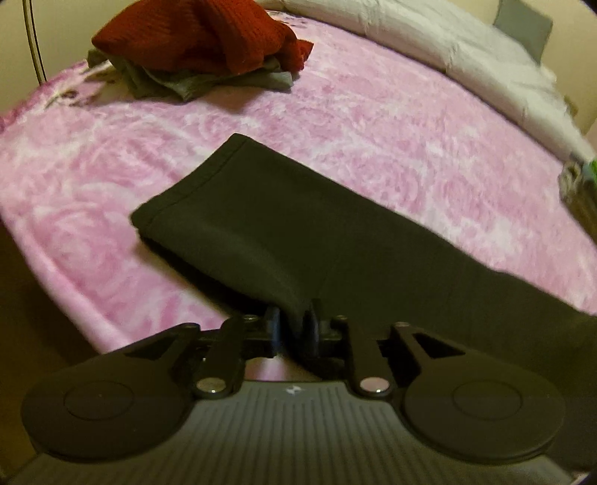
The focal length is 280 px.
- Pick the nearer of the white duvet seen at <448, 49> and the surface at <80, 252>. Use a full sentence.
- Comparing how far the white duvet seen at <448, 49> and the surface at <80, 252> are from the camera, the nearer is the surface at <80, 252>.
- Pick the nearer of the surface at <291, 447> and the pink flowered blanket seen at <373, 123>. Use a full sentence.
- Comparing how far the surface at <291, 447> and the pink flowered blanket seen at <373, 123> are from the camera, the nearer is the surface at <291, 447>.
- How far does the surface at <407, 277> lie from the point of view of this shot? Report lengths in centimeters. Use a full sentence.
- The depth of the surface at <407, 277> is 19.7 cm.
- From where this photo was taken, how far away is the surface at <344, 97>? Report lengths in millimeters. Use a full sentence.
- The range from the camera to the surface at <344, 97> is 397 mm.
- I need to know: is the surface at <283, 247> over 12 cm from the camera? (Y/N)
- Y
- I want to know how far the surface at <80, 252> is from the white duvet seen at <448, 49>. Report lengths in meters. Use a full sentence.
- The distance separating the surface at <80, 252> and the white duvet seen at <448, 49> is roughly 0.955 m.
